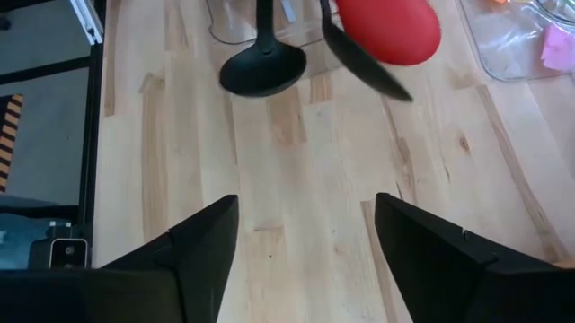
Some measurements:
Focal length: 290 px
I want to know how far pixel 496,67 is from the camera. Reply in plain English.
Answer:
It's 0.346 m away.
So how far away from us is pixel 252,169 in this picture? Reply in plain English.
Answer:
That's 0.349 m.
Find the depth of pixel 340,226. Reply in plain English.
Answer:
Looks like 0.316 m.
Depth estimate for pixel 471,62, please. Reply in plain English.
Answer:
The depth is 0.353 m.
